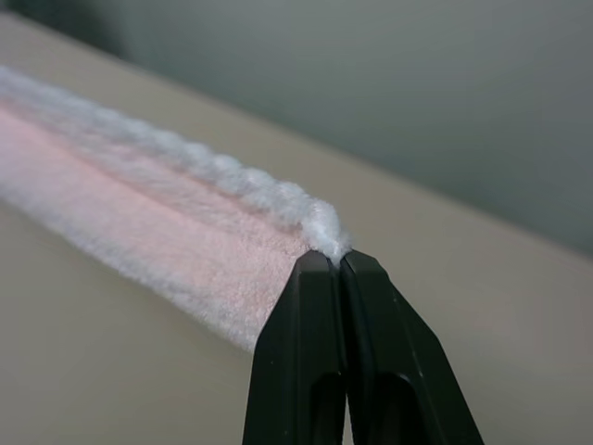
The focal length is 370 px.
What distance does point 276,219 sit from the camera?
0.116 m

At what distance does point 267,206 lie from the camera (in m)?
0.117

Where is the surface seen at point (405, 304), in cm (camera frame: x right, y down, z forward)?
(2.3, 1.6, 7.1)

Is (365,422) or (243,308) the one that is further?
(243,308)

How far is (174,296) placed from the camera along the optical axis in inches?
4.91

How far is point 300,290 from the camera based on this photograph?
73mm

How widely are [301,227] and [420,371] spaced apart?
57 mm

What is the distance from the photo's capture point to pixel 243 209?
0.122m

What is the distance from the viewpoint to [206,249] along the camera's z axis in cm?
12.7

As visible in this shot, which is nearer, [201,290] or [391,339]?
[391,339]

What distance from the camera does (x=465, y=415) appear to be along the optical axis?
0.056 metres

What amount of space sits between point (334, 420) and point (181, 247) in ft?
0.282

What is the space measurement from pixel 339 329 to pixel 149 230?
93mm

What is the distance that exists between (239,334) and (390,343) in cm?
6.4

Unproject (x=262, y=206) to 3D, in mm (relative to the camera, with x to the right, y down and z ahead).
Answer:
(-9, -5, 118)

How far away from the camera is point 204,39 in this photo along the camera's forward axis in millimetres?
839

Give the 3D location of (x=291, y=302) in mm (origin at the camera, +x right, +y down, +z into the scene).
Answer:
(0, 16, 72)

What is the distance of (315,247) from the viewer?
0.319 feet

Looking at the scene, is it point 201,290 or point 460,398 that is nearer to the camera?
point 460,398

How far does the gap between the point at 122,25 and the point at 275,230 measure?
101.6 cm
